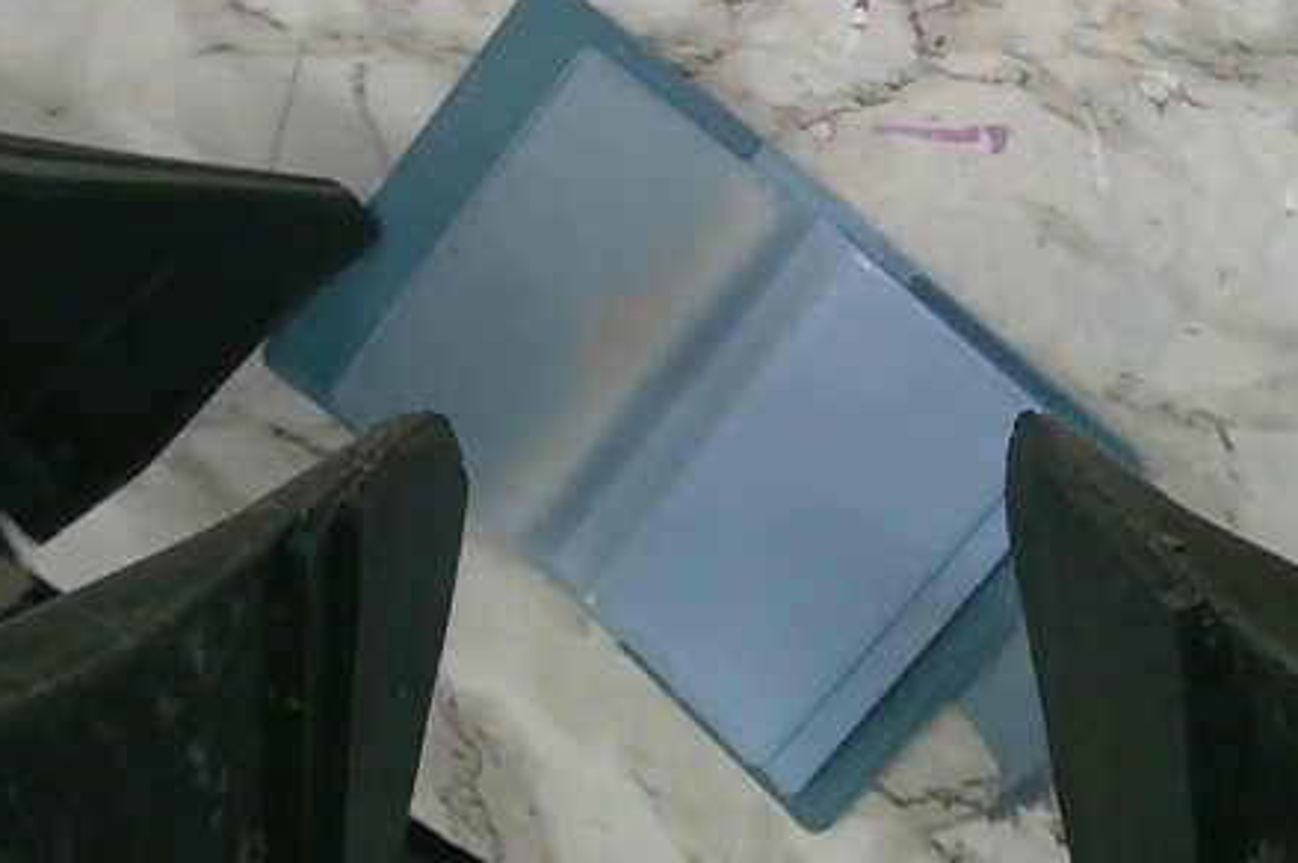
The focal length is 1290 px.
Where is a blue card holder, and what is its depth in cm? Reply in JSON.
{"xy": [725, 397], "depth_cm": 26.1}
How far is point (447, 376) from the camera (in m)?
0.27
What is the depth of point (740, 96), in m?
0.27
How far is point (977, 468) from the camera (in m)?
0.25
